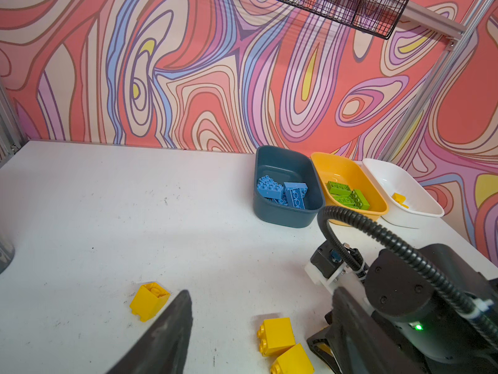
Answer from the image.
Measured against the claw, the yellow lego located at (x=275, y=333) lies right.
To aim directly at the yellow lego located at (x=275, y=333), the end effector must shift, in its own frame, down.
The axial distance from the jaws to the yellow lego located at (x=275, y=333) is 10.6 centimetres.
